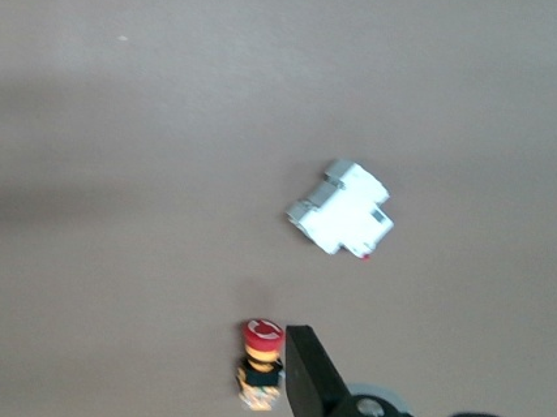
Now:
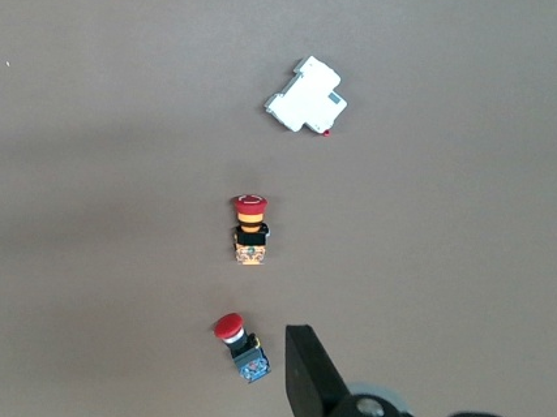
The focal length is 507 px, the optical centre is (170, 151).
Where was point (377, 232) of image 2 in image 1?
[402, 363]
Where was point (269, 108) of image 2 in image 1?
[295, 219]
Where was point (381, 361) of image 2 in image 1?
out of view
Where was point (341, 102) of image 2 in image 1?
[385, 221]
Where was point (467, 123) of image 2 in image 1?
[511, 242]
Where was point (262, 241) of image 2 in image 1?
[274, 382]
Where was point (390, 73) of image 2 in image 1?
[434, 182]
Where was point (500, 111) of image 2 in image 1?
[546, 230]
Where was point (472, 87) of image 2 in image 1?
[520, 203]
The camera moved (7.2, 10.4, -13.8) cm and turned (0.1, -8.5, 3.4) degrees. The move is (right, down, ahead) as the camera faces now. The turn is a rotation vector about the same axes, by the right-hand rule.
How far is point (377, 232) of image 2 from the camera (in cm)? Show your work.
Match in image 1: (402, 363)
Lens distortion: small
Without the rotation = (402, 363) rotated by (-0.1, 8.5, -3.4) degrees = (514, 365)
Parallax in x = 514 - 377 = 137 px
Pixels from centre = 514 - 170 = 344 px
Depth = (focal length × move right - pixels from centre × move ahead) / parallax = (507 × 7.2 - 344 × (-13.8)) / 137 = (3650.4 - (-4747.2)) / 137 = 8397.6 / 137 = 61.3 cm
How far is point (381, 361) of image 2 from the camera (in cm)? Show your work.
Match in image 1: out of view, so can't triangulate
Depth by eye ≈ 63.3 cm
